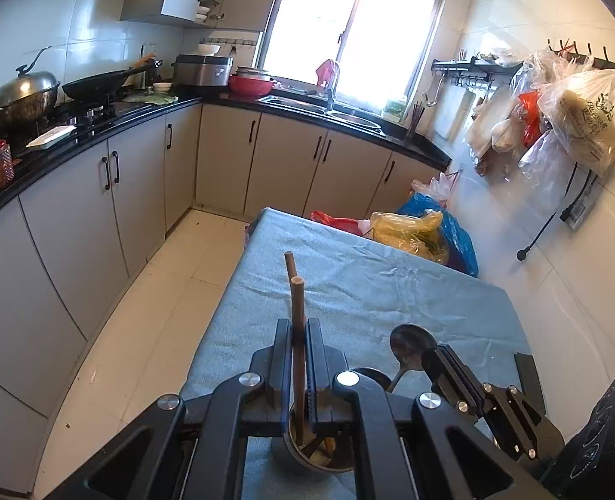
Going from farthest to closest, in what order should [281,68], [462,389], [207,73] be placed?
[281,68], [207,73], [462,389]

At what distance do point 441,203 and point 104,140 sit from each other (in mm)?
1479

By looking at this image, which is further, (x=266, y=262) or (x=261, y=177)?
(x=261, y=177)

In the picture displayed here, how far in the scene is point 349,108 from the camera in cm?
163.1

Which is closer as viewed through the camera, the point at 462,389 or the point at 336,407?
the point at 336,407

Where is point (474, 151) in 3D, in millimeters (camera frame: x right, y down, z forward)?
(723, -428, 919)

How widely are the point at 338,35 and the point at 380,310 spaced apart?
1.945 metres

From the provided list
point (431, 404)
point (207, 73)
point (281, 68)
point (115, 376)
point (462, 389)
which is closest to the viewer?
point (431, 404)

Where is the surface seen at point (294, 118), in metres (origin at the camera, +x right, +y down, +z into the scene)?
(-0.065, -0.699, 1.278)

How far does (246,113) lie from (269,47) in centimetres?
81.7

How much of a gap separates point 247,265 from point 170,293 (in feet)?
3.036

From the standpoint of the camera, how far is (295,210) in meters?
1.622

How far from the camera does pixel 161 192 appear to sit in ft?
3.874

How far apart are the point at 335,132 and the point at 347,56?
2.694 feet

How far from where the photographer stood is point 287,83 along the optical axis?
66.68 inches

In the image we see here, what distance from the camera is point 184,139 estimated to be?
1219mm

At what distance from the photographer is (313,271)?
458mm

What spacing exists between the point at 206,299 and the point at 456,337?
1.073 metres

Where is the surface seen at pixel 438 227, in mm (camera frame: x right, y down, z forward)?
(504, -89, 927)

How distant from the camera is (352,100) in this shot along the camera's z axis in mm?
1715

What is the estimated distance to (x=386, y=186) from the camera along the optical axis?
4.759 feet

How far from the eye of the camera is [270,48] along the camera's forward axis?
1.543 meters

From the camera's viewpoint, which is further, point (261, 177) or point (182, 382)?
point (261, 177)
